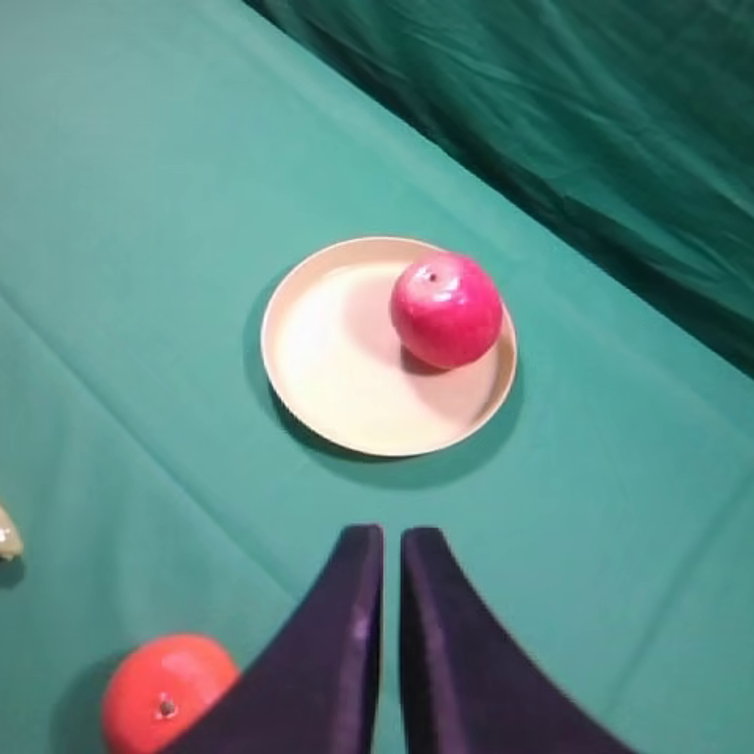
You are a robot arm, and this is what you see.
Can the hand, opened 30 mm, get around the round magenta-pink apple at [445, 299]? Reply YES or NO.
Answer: NO
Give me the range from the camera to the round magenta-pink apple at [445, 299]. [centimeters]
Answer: 52.4
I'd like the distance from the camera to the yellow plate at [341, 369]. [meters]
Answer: 0.570
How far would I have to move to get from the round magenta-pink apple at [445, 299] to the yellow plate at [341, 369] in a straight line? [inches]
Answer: 3.9
